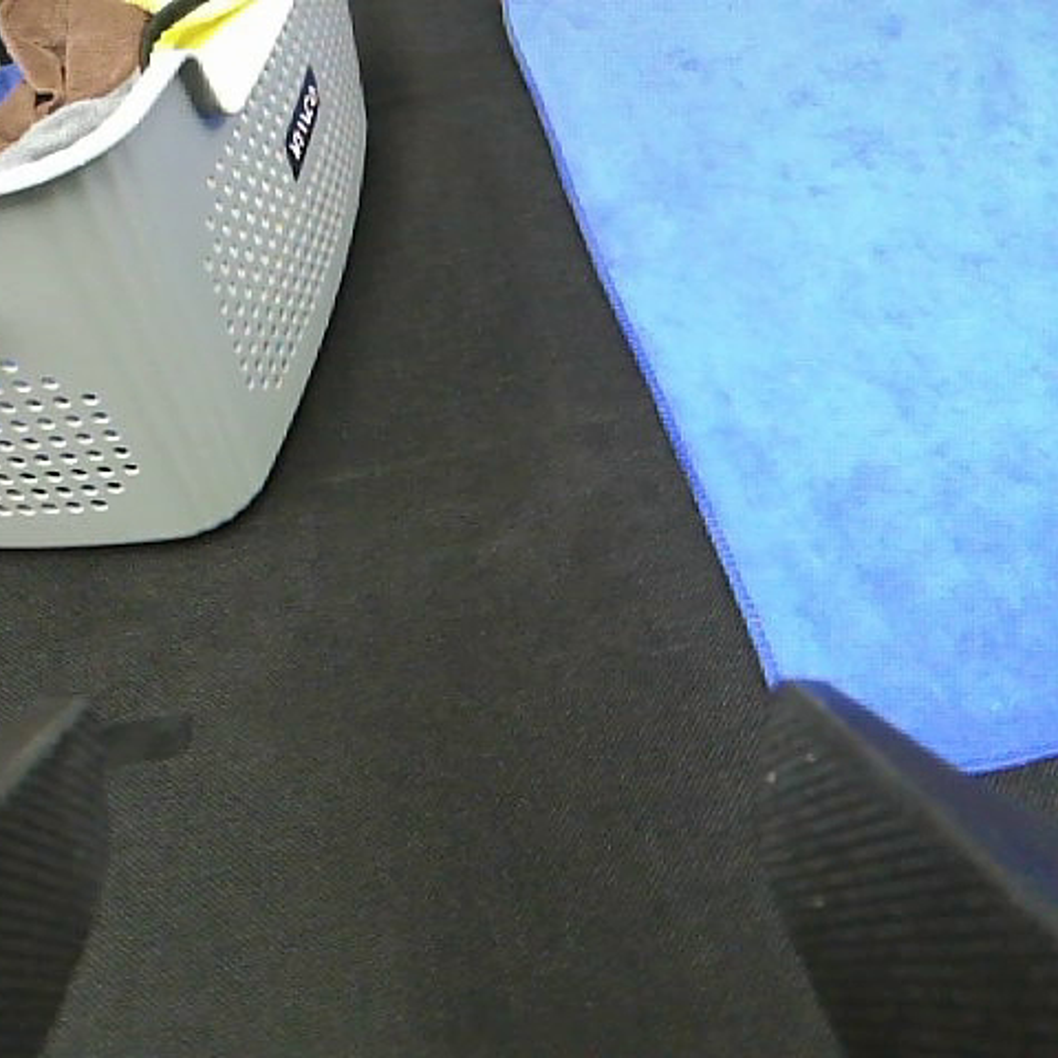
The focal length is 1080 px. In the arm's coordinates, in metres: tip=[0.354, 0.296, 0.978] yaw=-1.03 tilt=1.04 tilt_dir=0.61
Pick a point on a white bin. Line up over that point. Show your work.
White bin: pixel (133, 285)
Going straight down, the gripper lands: below the picture
Error right in the picture ≈ -0.104 m
Error up in the picture ≈ 0.221 m
Picture right, in the arm's axes = (cos(yaw), sin(yaw)) = (cos(-1.03), sin(-1.03)) = (0.515, -0.857)
Picture up, in the arm's axes = (-sin(yaw), cos(yaw)) = (0.857, 0.515)
Move = error right × picture right + error up × picture up = -0.104 × (0.515, -0.857) + 0.221 × (0.857, 0.515) = (0.136, 0.203) m
Target = tip + move = (0.354, 0.296) + (0.136, 0.203) = (0.490, 0.499) m
Length of the move = √(0.136² + 0.203²) = 0.244 m
Lined up before the move (within 0.02 m)? 0.244 ≥ 0.02, so no
